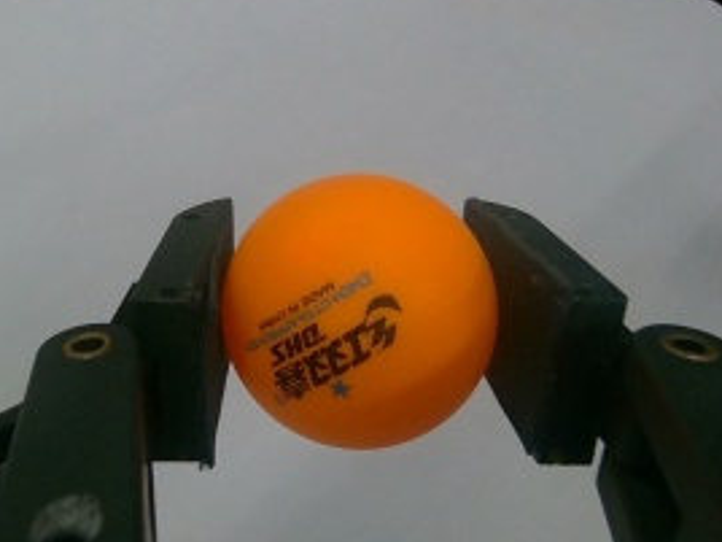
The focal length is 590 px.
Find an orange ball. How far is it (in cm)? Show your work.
Position in the image: (359, 314)
Edges: (224, 312), (497, 312)
Span in the image = 497 - 224 = 273 px
Physical span ≈ 4.0 cm
Depth = focal length * physical span / span in the image = 590 * 4.0 / 273 = 8.6 cm
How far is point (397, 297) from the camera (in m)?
0.079
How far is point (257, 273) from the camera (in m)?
0.086
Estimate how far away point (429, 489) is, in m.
0.209
